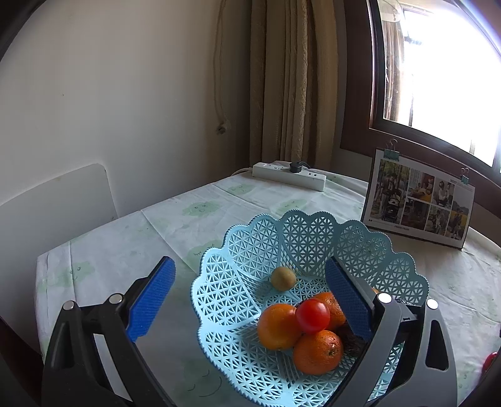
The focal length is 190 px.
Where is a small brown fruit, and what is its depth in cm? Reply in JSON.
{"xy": [283, 278], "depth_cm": 17.5}
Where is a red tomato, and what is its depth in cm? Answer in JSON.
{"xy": [313, 315], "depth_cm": 11.2}
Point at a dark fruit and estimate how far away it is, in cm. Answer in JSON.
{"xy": [352, 339], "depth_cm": 10.2}
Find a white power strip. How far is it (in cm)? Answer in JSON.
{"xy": [286, 172], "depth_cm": 45.6}
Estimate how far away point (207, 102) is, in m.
0.643
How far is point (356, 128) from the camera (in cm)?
65.7
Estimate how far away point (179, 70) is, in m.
0.511
